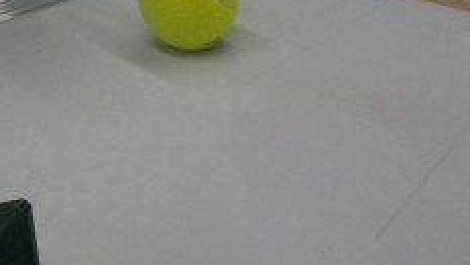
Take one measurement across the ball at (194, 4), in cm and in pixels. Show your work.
True span ≈ 6.3 cm
Edges: (139, 4), (239, 4)
Span in pixels = 239 − 139 = 100 px
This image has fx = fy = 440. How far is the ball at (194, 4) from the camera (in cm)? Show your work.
Distance from the camera = focal length × true span ÷ span in pixels = 440 × 6.3 ÷ 100 = 27.7 cm
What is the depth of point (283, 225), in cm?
18.4
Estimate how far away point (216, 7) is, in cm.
27.1
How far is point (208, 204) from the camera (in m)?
0.193
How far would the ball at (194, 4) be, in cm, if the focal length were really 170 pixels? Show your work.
Distance from the camera = focal length × true span ÷ span in pixels = 170 × 6.3 ÷ 100 = 10.7 cm
